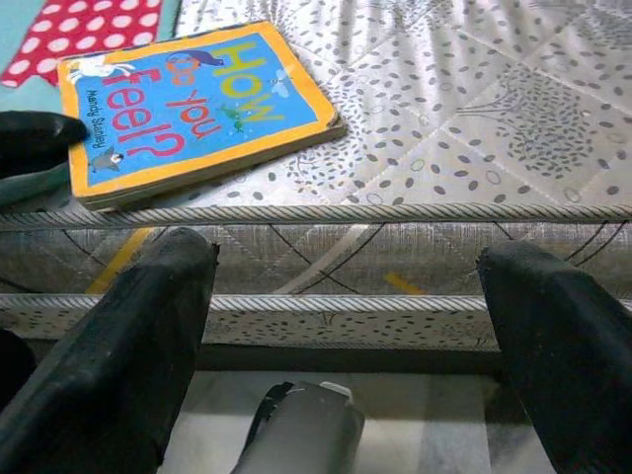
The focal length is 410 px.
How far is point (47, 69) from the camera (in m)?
0.367
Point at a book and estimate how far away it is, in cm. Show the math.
Position in the image: (193, 98)
Edge pixels: (90, 134), (321, 90)
Span in pixels = sqrt((321 - 90)**2 + (134 - 90)**2) = 235 px
Physical span ~ 17.5 cm
Depth = focal length * physical span / span in pixels = 410 * 17.5 / 235 = 30.5 cm
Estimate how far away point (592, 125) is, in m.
0.275
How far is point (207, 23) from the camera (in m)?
0.377
